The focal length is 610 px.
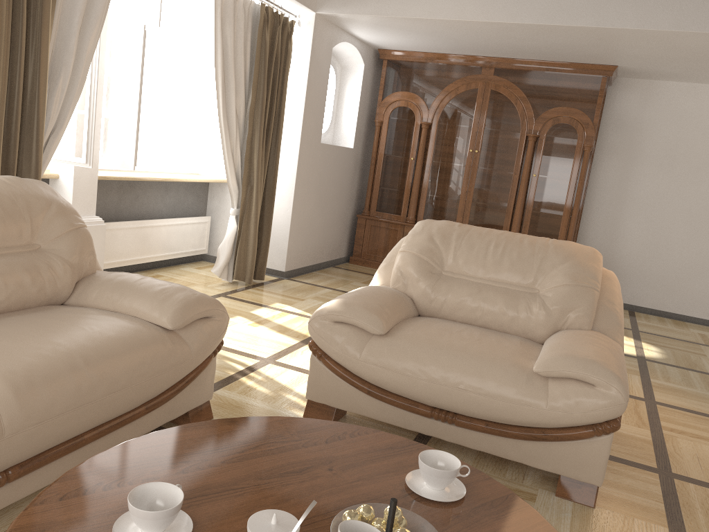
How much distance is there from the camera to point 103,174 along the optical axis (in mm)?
4273

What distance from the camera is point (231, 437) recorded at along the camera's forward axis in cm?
162

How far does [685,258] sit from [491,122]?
2.36 meters

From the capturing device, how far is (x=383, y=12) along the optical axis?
4.95 m

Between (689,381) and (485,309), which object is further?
(689,381)

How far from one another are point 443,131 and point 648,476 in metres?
4.36

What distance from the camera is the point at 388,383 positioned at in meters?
2.52

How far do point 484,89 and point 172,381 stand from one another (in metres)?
4.87

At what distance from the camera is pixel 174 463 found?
4.79 ft

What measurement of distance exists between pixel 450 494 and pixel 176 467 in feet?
2.15

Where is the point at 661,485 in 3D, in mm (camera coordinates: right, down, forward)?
(1280, 913, 2560)

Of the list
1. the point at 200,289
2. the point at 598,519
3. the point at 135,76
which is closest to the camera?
the point at 598,519

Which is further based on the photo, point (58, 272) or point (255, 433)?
point (58, 272)

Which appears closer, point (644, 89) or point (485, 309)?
point (485, 309)

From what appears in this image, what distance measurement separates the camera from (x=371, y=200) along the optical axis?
22.0 feet

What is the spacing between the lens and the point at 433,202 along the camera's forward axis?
6.44 m

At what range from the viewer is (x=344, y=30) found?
572cm

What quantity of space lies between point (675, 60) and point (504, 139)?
1.61m

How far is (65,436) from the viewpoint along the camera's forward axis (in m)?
1.80

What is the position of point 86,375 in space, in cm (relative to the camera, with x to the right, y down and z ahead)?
(-81, 33, 185)

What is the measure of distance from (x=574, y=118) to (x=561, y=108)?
155mm

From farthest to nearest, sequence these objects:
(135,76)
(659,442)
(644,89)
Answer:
(644,89) → (135,76) → (659,442)

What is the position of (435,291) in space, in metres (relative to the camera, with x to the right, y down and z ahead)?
(0.39, 0.12, 2.95)
